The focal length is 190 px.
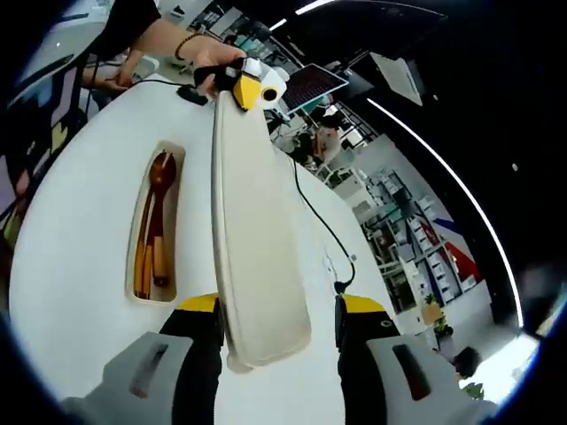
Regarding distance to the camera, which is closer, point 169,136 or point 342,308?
point 342,308

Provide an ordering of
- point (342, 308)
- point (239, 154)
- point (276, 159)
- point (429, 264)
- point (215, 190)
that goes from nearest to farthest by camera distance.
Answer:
point (342, 308), point (215, 190), point (239, 154), point (276, 159), point (429, 264)

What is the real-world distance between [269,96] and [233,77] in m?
0.07

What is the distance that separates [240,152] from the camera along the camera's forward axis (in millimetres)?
136

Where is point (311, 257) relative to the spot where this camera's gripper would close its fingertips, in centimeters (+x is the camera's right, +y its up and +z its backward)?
(6.1, -5.3, -30.5)

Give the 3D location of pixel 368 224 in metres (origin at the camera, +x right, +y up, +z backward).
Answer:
(2.035, -0.298, -4.038)

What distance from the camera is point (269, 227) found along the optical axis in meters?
0.13

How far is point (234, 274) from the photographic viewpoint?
97 mm

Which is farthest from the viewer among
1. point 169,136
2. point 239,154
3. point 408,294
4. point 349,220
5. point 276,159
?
point 408,294

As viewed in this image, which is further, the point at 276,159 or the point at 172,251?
the point at 276,159

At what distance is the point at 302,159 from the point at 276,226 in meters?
2.14

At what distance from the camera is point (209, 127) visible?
1.351ft

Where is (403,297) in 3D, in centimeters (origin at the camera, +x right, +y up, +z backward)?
(208.0, -146.9, -242.4)

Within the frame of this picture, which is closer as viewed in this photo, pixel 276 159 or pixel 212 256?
pixel 212 256

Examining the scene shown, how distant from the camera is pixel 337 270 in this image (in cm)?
49.3

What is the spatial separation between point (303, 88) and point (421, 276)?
9.785 feet

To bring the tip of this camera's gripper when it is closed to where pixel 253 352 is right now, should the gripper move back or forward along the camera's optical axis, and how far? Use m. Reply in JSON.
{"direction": "back", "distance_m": 0.047}

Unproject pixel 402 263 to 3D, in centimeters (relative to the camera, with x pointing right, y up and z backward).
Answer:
(184.1, -78.5, -232.0)

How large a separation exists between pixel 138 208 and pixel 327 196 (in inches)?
30.60

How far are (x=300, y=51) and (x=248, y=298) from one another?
19.296 feet

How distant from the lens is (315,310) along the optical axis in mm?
326

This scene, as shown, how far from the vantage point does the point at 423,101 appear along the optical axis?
2.02m

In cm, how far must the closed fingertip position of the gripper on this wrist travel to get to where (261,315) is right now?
4.0

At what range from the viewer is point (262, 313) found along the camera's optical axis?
9.6cm

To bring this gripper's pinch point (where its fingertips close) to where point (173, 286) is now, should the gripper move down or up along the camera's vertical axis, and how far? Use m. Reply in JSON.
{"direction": "down", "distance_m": 0.025}

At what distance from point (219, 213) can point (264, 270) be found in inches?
1.72

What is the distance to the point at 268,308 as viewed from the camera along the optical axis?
0.326ft
